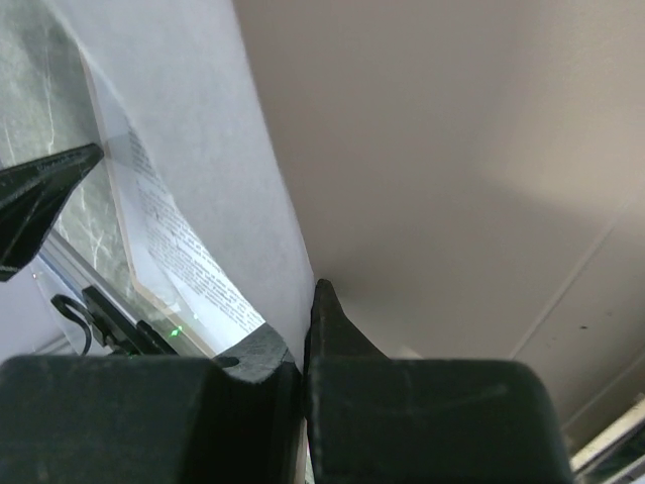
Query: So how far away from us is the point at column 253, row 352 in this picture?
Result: 0.081 m.
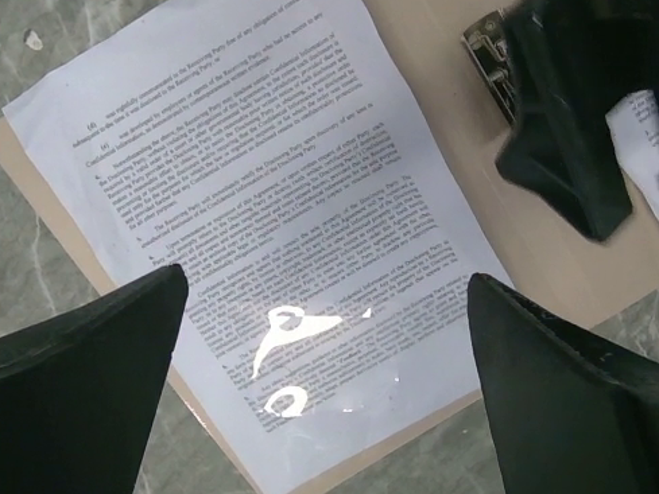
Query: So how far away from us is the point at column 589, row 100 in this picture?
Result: 0.179 m.
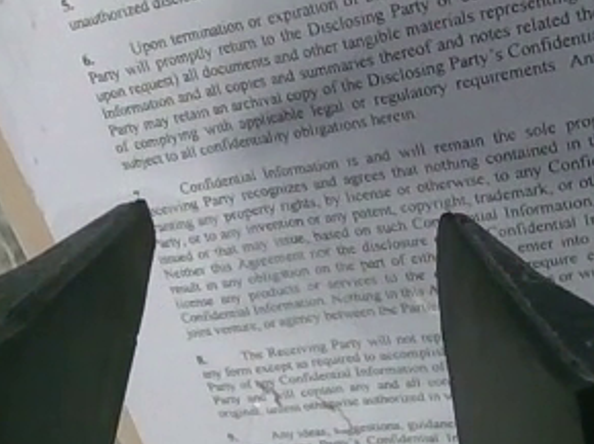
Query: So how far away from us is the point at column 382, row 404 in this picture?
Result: 0.206 m.
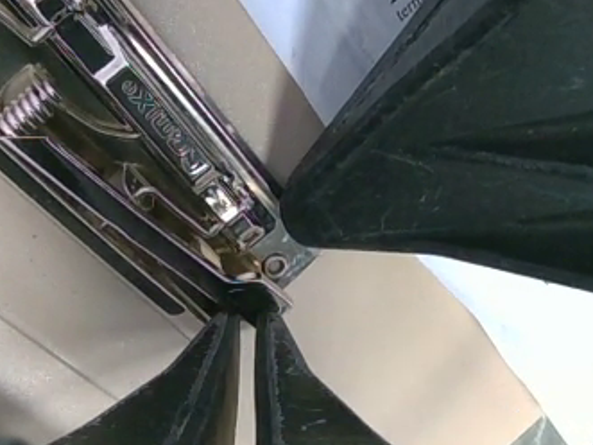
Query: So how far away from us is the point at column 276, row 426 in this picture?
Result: 0.085 m.
